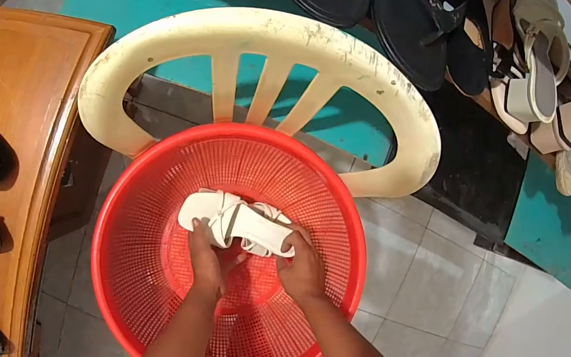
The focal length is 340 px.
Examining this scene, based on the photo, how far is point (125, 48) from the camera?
0.953 feet

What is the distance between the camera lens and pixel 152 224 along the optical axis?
0.632 meters

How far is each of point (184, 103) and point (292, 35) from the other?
867 millimetres

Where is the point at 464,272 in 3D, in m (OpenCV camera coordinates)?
(0.809, 0.383, 1.327)

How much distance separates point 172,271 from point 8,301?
1.217ft

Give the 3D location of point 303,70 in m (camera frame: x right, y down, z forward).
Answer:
(0.022, -0.120, 0.364)

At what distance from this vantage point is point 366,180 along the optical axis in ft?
1.657

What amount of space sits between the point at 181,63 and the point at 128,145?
0.167m

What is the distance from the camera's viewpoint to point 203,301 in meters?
0.502

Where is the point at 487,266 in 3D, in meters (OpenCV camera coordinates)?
(0.948, 0.361, 1.344)

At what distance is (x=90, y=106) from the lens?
330mm

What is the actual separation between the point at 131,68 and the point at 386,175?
0.340 meters

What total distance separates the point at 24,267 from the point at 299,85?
433 mm

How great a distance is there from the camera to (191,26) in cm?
29.2

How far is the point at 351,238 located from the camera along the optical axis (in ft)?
1.870

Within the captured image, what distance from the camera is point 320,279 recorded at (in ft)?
1.936

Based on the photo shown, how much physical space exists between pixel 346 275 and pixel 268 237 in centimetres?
16.1

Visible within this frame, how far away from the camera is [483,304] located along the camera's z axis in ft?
4.488
